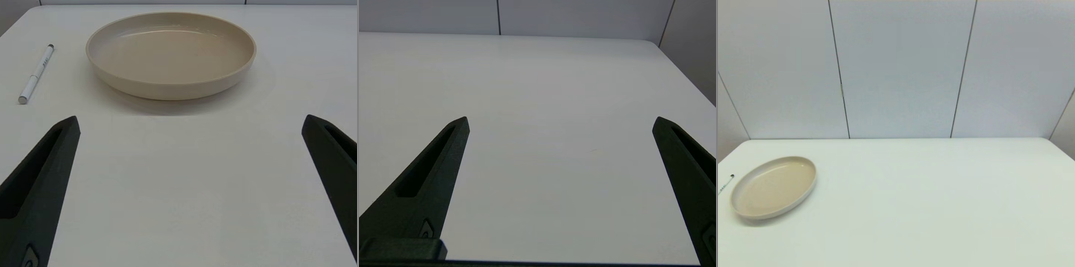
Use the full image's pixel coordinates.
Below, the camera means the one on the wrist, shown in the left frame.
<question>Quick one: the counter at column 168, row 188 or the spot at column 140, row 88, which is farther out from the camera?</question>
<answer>spot at column 140, row 88</answer>
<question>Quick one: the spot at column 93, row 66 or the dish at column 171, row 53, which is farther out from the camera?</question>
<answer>dish at column 171, row 53</answer>
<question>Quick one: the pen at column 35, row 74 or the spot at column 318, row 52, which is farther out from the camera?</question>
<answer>spot at column 318, row 52</answer>
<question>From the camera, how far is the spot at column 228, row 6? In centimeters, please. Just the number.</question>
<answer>59.0</answer>
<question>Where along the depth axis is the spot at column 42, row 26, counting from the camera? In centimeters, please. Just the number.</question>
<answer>50.2</answer>
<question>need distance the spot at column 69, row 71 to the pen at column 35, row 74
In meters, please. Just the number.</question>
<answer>0.041</answer>
